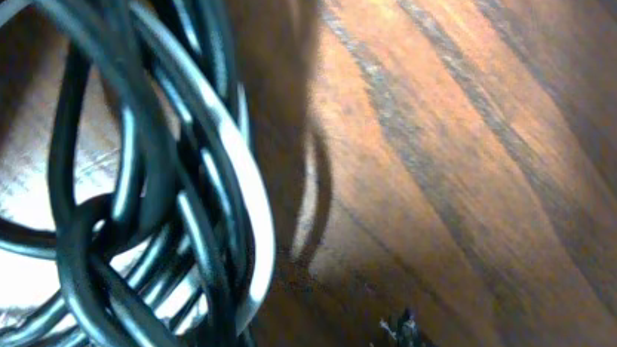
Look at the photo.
1. I'm wondering how far the surface at (598, 189) is from the surface at (215, 175). A rough figure will do.
7 centimetres
2. Camera-to-surface at (451, 120) range? A rough figure will do.
10 centimetres
3. How far is the surface at (451, 120) to the surface at (481, 303)? A rough figure will do.
4 centimetres
4. Estimate depth: the surface at (598, 189). A rough figure will do.
10 centimetres
5. Estimate how far from the lens the surface at (506, 220) is. A rough figure will do.
10 centimetres
6. How far into the scene is the surface at (350, 150), counting from the camera? A rough figure will do.
10 centimetres
